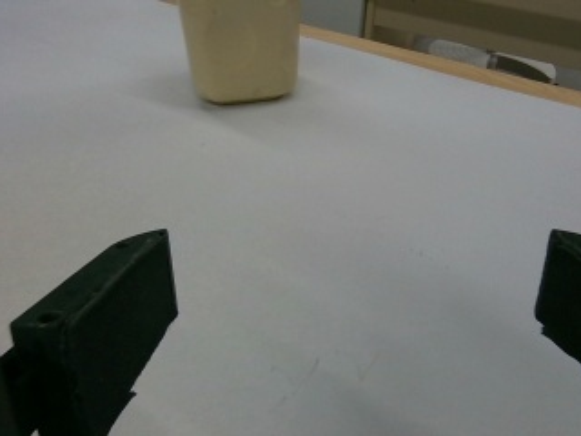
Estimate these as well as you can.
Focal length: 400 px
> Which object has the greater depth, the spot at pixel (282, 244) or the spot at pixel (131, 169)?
the spot at pixel (131, 169)
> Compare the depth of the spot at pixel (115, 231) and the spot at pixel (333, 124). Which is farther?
the spot at pixel (333, 124)
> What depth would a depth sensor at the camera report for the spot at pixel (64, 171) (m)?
0.247 meters
